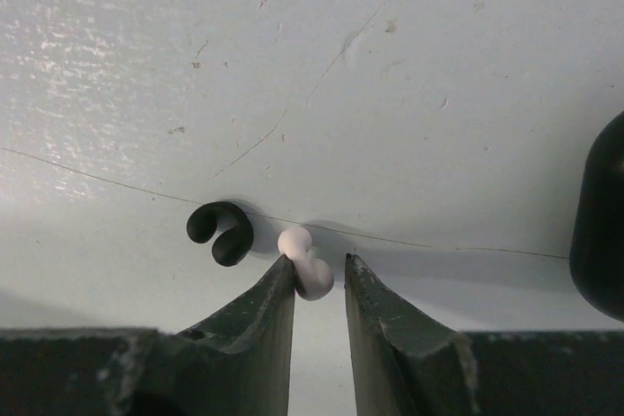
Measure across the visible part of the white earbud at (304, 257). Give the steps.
Real size: about 2.8 cm
Edge pixels: (291, 228), (321, 296)
Apparent size = sqrt((321 - 291)^2 + (296 - 228)^2) = 74 px
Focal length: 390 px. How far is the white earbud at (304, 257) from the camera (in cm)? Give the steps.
Depth = focal length * real size / apparent size = 390 * 2.8 / 74 = 14.8 cm
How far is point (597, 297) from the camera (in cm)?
10.9
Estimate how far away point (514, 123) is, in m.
0.11
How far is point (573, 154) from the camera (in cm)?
11.0
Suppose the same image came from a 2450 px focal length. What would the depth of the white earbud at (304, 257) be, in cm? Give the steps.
Depth = focal length * real size / apparent size = 2450 * 2.8 / 74 = 92.7 cm
